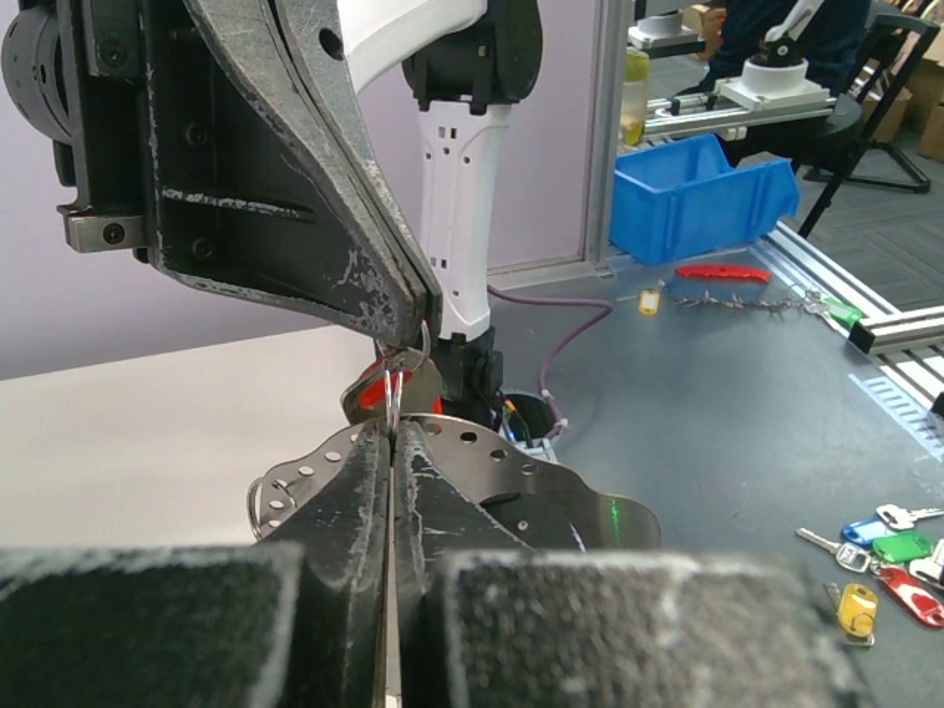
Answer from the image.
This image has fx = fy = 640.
Work out the camera-relative left/right, up/down and forward/back move that takes the silver key at (854, 559) to the spot where the red key tag at (899, 581) is.
=> 20 mm right, 11 mm down and 20 mm back
Is the blue bin at (698, 207) too wide to be grasped by fingers that can open only to 400 mm?
=> no
The blue bin at (698, 207) stays put while the red key tag is moved to it. Is that move closer to the camera or farther from the camera?
=> farther
For reaching the red key tag, does the blue bin at (698, 207) go up or down in the picture?
=> down
